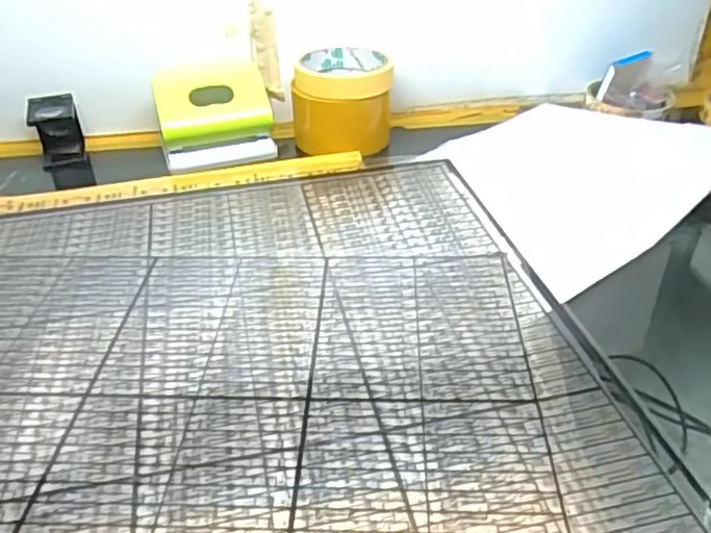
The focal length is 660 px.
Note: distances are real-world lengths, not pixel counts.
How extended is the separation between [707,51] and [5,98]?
73.6 cm

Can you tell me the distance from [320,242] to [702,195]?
0.984 ft

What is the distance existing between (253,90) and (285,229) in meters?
0.172

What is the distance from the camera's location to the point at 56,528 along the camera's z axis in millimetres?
297

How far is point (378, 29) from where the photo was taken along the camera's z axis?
66.7 cm

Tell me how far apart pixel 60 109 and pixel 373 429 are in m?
0.444

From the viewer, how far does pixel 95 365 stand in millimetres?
385

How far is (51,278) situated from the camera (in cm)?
46.3

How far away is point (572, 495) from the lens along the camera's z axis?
30.5 cm

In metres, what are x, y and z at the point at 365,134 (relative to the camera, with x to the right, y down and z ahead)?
(0.010, -0.122, 0.615)

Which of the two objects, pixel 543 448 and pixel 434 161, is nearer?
pixel 543 448

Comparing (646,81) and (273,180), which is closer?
(273,180)

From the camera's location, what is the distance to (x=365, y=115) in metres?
0.608

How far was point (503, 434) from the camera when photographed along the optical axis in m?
0.335

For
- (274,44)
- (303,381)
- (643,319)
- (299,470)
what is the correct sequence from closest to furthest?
(299,470) < (303,381) < (274,44) < (643,319)

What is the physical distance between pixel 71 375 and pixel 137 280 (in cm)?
9.5

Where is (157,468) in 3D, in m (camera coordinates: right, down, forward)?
(-0.096, 0.099, 0.323)

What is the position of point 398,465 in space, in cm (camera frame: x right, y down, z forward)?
(2.1, 9.7, 32.1)

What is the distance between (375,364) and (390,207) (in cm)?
18.0

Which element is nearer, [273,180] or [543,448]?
[543,448]

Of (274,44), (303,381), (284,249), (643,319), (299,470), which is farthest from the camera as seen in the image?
(643,319)

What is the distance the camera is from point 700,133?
0.577m

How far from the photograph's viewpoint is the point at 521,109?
27.46 inches
